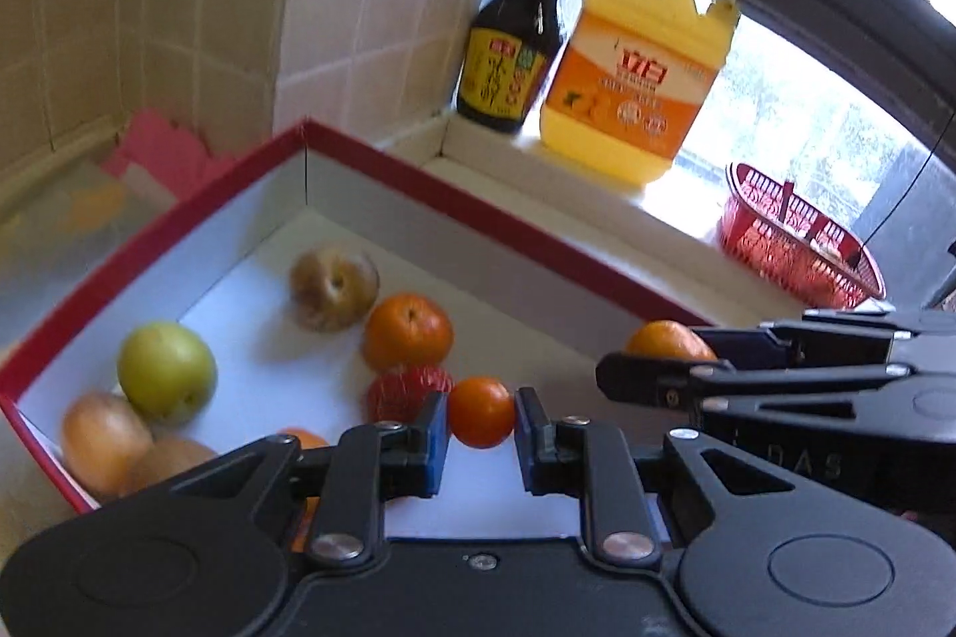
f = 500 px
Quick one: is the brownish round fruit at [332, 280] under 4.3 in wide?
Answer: Yes.
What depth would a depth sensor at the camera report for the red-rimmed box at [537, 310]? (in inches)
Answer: Approx. 10.8 in.
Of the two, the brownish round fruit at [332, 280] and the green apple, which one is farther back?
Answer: The brownish round fruit.
